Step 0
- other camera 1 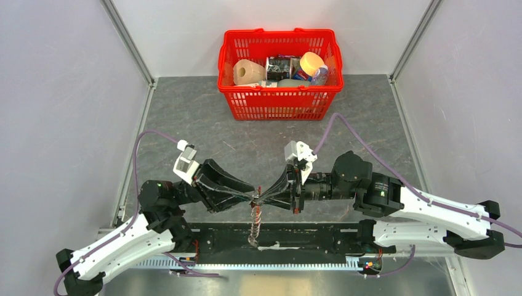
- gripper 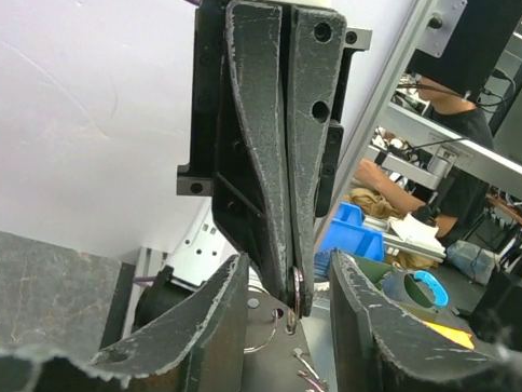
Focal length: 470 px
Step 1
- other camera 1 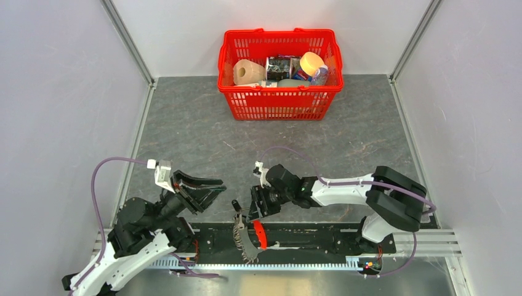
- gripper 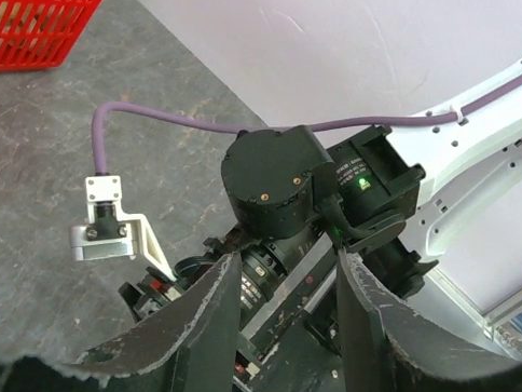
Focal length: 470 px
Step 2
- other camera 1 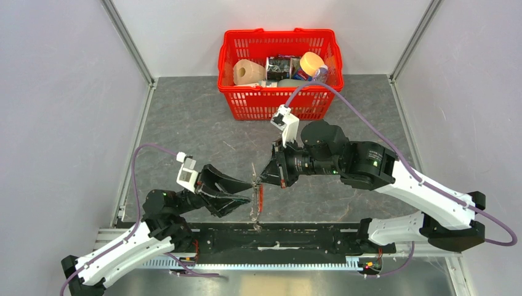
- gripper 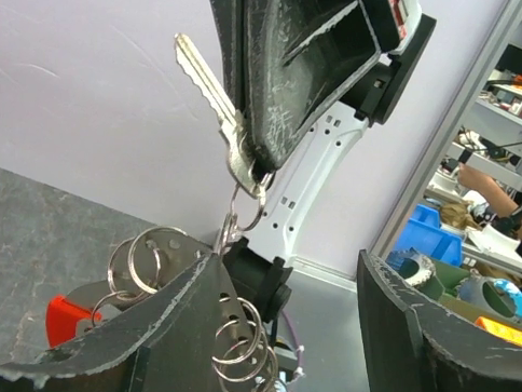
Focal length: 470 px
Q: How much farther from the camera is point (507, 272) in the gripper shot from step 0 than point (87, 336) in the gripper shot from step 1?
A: 276.0cm
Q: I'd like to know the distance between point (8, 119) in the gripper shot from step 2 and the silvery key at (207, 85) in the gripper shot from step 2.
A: 79.2cm
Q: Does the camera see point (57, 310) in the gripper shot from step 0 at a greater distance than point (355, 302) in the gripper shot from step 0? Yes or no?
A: Yes
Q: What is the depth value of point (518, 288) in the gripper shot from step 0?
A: 281.8cm
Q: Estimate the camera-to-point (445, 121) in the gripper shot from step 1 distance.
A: 36.3cm
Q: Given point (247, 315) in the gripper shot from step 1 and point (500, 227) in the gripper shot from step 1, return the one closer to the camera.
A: Point (247, 315) in the gripper shot from step 1
